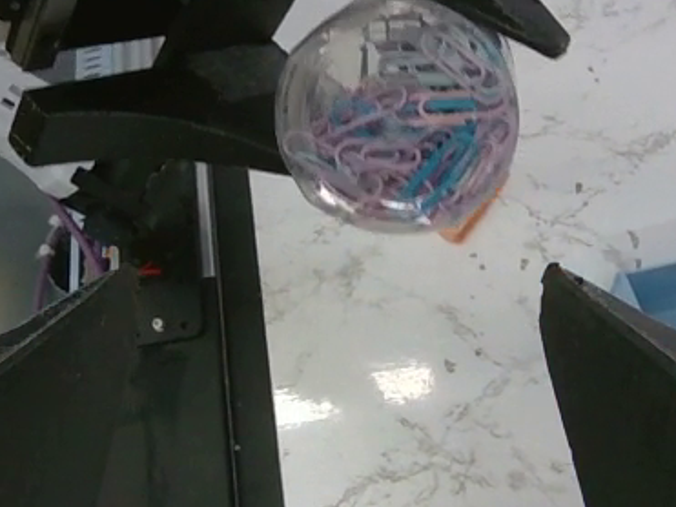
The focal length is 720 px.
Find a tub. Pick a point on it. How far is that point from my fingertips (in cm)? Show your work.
Where the fingertips would meet: at (337, 289), depth ≈ 14.9 cm
Tub: at (396, 124), depth ≈ 17.3 cm
Ahead = object depth − fingertip depth = 17.3 − 14.9 = 2.4 cm
Right of the fingertips ≈ 1.4 cm
Down from the fingertips ≈ -3.6 cm
Distance = √(ahead² + right² + down²) = √(2.4² + 1.4² + (-3.6)²) = 4.5 cm
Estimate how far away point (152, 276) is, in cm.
60.1
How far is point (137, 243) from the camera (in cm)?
58.4
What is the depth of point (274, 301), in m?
0.592
